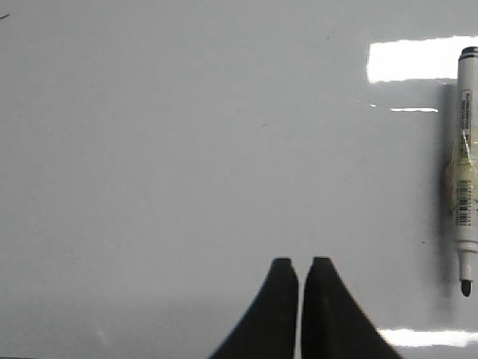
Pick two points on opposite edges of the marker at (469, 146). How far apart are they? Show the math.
True span: about 13.2 cm
Opposite edges: (469, 47), (469, 294)
Span in the image = 294 - 47 = 247 px
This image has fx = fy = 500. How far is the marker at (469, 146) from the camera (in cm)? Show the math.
Depth = focal length * true span / span in the image = 500 * 13.2 / 247 = 26.7 cm
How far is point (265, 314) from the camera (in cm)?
8.7
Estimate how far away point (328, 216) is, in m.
0.276
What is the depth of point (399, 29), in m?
0.309
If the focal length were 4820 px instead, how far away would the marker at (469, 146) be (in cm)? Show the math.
Depth = focal length * true span / span in the image = 4820 * 13.2 / 247 = 257.6 cm
